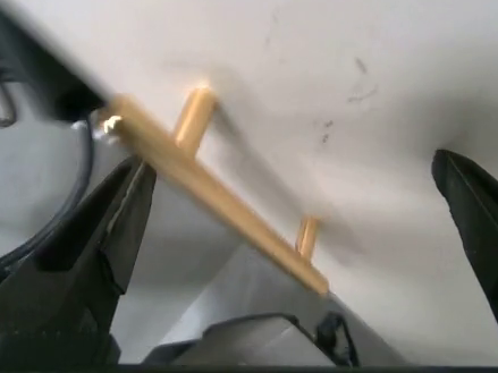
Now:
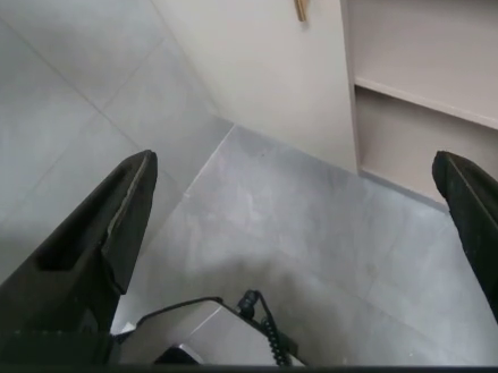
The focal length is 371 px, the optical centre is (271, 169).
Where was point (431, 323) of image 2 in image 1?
out of view
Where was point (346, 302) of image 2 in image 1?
out of view
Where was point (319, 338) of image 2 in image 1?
out of view
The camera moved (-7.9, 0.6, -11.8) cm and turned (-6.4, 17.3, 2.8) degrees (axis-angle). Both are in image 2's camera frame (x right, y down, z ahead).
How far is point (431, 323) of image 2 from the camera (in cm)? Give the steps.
Same point in image 1: out of view, so can't triangulate
Estimated depth ~ 75.4 cm
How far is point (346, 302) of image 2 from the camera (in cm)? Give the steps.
Same point in image 1: out of view, so can't triangulate
Estimated depth ~ 82.7 cm
